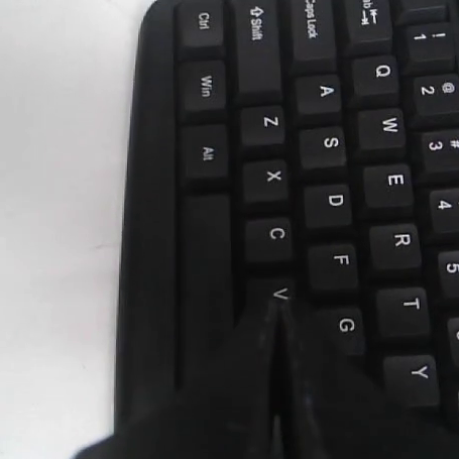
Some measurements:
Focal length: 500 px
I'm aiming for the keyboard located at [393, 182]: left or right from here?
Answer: Looks like right.
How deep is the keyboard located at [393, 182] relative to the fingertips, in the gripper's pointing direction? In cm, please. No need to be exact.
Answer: 5cm or so.
